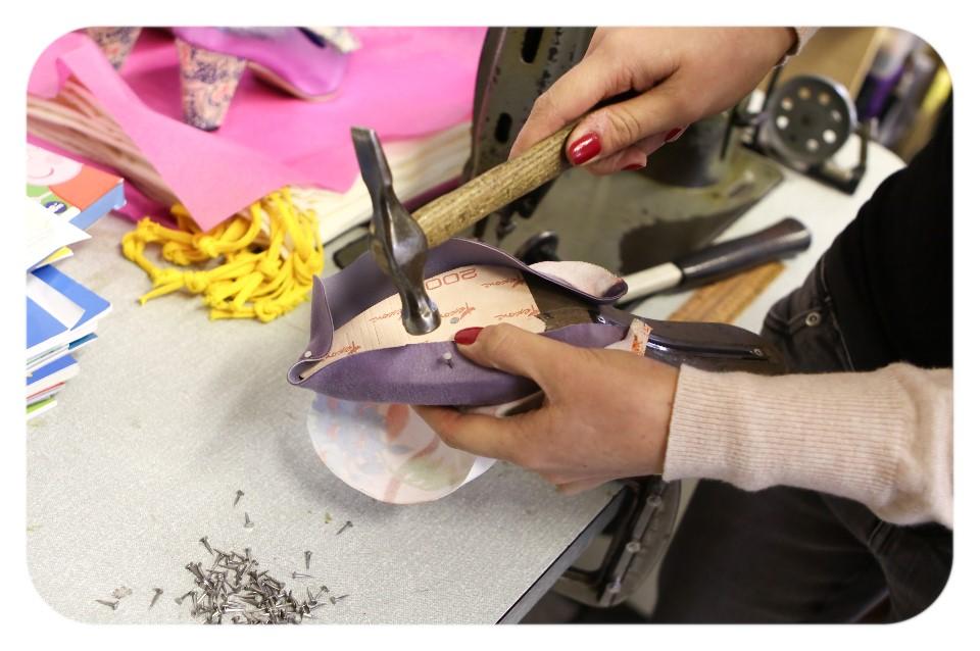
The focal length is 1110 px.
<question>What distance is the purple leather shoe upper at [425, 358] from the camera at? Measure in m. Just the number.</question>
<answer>0.688</answer>
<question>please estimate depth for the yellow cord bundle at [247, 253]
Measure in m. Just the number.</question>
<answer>0.866</answer>
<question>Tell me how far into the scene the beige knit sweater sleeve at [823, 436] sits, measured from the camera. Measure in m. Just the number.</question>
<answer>0.628</answer>
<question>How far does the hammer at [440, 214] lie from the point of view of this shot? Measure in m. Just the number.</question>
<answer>0.651</answer>
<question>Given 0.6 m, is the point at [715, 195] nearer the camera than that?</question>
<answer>no</answer>
